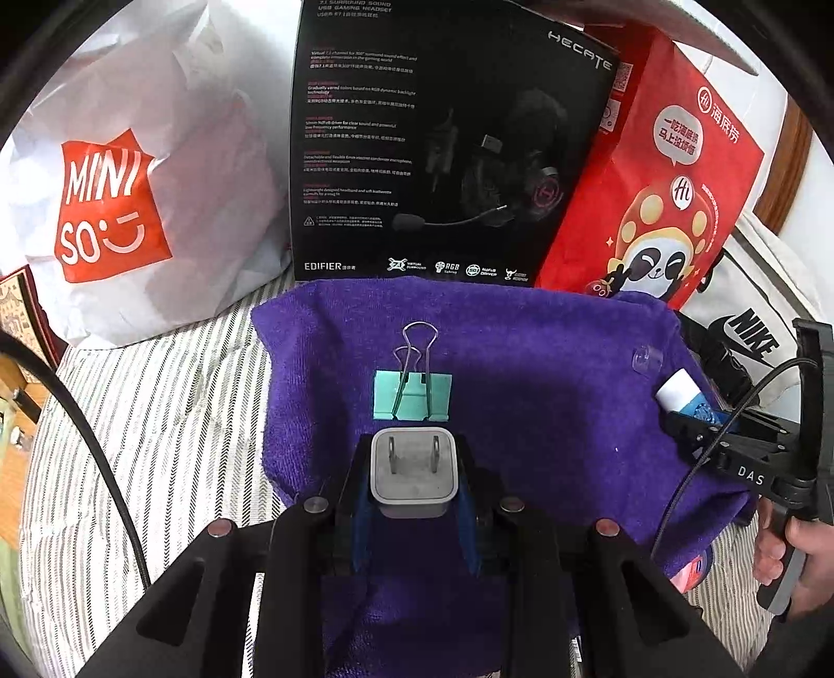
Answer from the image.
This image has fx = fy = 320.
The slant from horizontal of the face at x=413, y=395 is 48°.
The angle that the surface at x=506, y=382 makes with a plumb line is 89°.
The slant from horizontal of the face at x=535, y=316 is 66°.
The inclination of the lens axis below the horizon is 46°.
